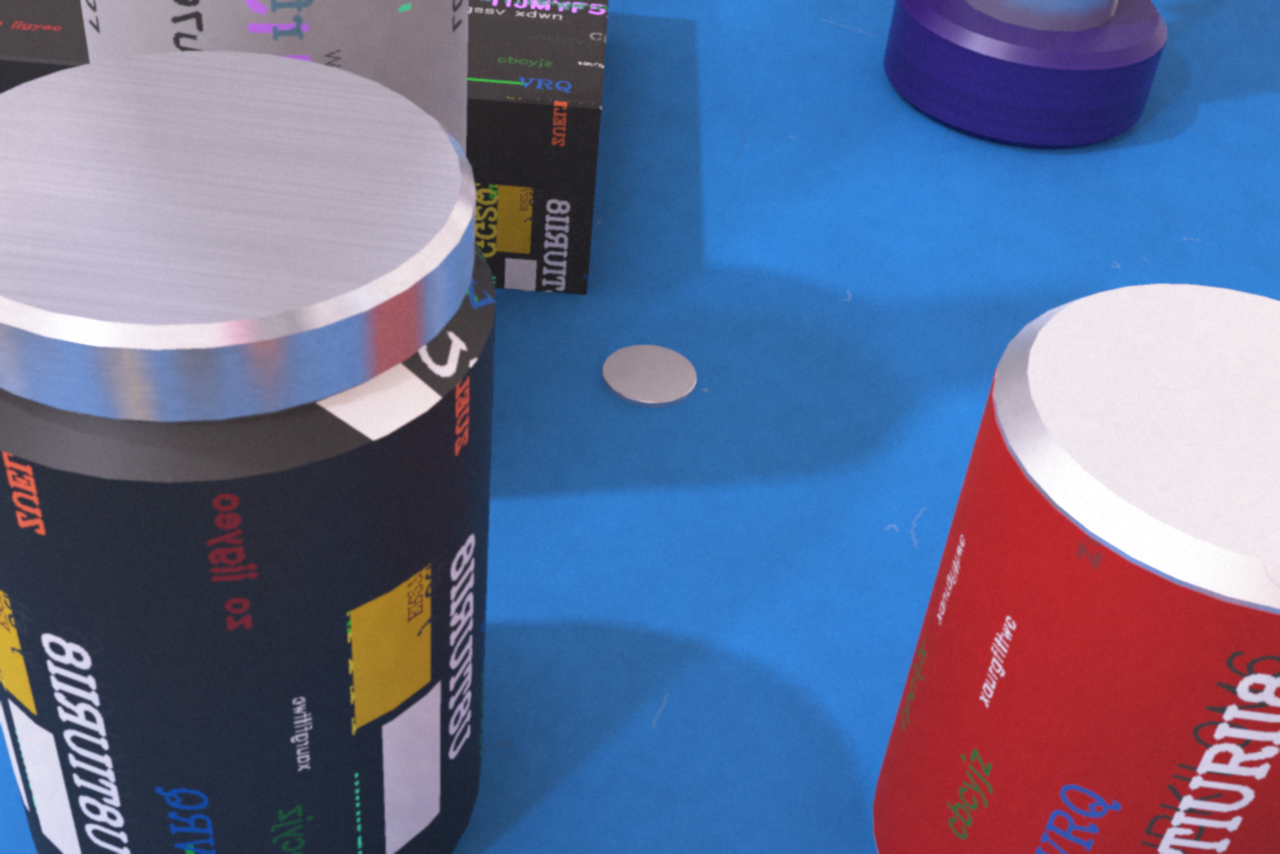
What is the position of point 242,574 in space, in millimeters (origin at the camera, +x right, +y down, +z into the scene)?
(-52, 19, 204)

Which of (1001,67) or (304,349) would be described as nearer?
(304,349)

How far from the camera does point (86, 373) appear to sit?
0.610 ft

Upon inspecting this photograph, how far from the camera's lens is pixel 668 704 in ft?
1.046

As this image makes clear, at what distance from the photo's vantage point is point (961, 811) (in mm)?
256

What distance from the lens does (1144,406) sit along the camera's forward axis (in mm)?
227

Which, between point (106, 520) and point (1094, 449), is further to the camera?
point (1094, 449)

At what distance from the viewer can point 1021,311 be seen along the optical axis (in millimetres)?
442

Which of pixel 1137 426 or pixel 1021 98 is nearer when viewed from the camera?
pixel 1137 426

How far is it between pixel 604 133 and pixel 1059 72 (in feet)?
0.479

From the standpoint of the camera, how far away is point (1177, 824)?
0.231 metres

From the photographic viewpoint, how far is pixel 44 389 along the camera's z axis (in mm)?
189

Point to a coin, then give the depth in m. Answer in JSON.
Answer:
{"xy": [649, 376], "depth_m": 0.400}

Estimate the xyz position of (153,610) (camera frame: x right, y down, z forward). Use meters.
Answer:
(-0.064, 0.024, 0.206)

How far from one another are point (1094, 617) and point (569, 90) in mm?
228

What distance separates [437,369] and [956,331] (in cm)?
25.0

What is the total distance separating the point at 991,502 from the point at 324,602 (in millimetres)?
98

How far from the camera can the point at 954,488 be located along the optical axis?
379 millimetres
